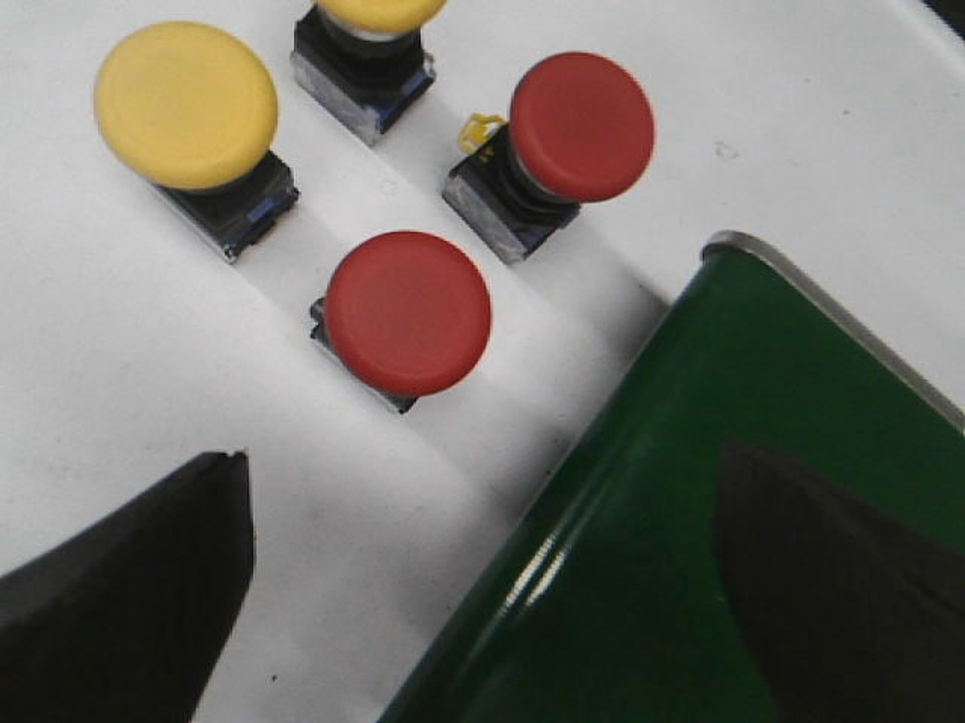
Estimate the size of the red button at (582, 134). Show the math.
Physical size: about 3.7 cm
Endpoints: (582, 53), (582, 201)
Size in the image = 201 - 53 = 148 px
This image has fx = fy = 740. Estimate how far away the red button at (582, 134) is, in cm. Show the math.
Distance from the camera = focal length * physical size / size in the image = 740 * 3.7 / 148 = 18.5 cm
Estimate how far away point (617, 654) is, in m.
0.173
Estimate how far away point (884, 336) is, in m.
0.283
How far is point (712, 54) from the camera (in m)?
0.284
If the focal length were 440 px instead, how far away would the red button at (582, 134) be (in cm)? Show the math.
Distance from the camera = focal length * physical size / size in the image = 440 * 3.7 / 148 = 11.0 cm
